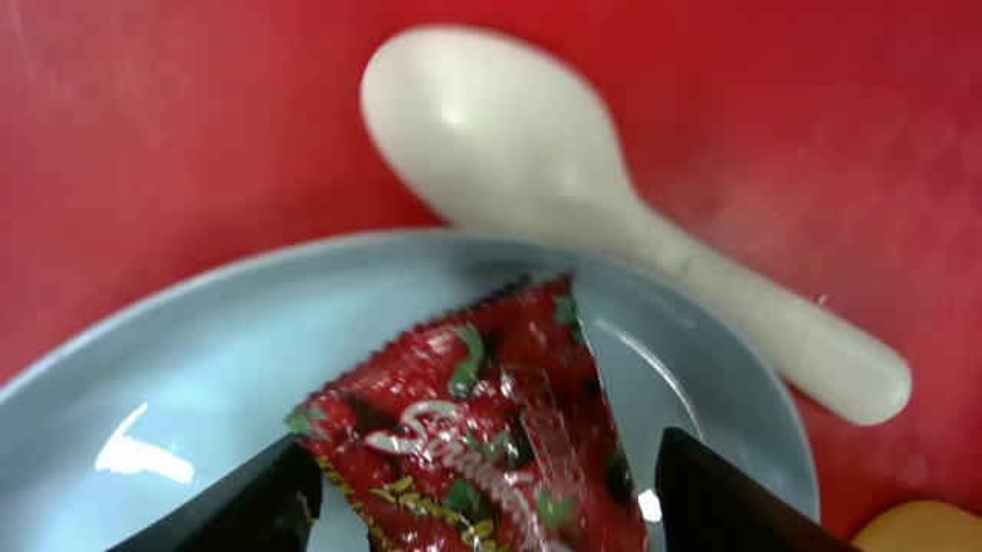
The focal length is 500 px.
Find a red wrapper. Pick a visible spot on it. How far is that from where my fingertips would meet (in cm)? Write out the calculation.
Where the fingertips would meet: pixel (487, 453), depth ≈ 9.5 cm
Red wrapper: pixel (458, 436), depth ≈ 8.7 cm
Ahead = object depth - fingertip depth = 8.7 - 9.5 = -0.8 cm
Right of the fingertips ≈ -0.5 cm
Down from the fingertips ≈ -0.6 cm
Total distance = √(ahead² + right² + down²) = √((-0.8)² + (-0.5)² + (-0.6)²) = 1.1 cm
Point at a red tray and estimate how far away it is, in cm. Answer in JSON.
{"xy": [189, 160], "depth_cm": 8.3}
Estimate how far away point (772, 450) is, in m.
0.114
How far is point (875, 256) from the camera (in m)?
0.131
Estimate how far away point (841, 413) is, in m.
0.138
